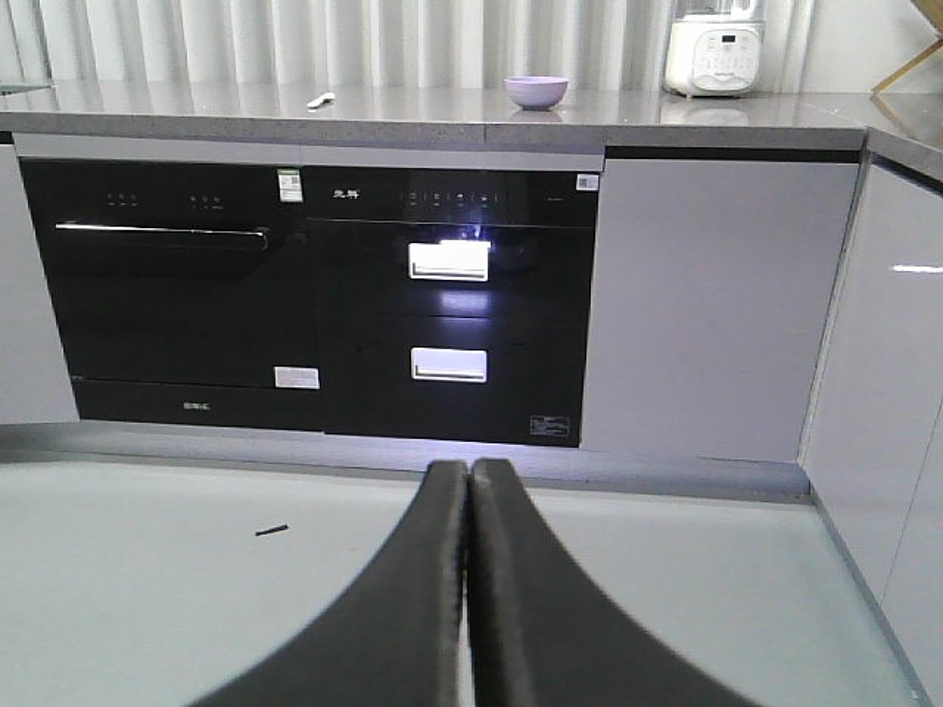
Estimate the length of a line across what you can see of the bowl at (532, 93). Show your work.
Actual size ≈ 11.4 cm
Opposite edges: (509, 93), (565, 93)
Size in pixels = 565 - 509 = 56 px
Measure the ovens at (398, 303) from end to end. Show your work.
Actual size ≈ 116.2 cm
Opposite edges: (52, 296), (588, 307)
Size in pixels = √((588 - 52)² + (307 - 296)²) = 536 px
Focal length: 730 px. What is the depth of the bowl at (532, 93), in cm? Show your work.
Depth = focal length · actual size / size in pixels = 730 · 11.4 / 56 = 148.6 cm
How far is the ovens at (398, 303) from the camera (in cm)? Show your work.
Depth = focal length · actual size / size in pixels = 730 · 116.2 / 536 = 158.3 cm
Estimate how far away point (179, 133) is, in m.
1.438
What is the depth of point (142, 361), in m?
1.668
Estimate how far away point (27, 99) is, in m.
1.625
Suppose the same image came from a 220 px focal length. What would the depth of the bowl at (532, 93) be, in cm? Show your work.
Depth = focal length · actual size / size in pixels = 220 · 11.4 / 56 = 44.8 cm
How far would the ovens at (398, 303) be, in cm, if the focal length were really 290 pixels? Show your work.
Depth = focal length · actual size / size in pixels = 290 · 116.2 / 536 = 62.9 cm
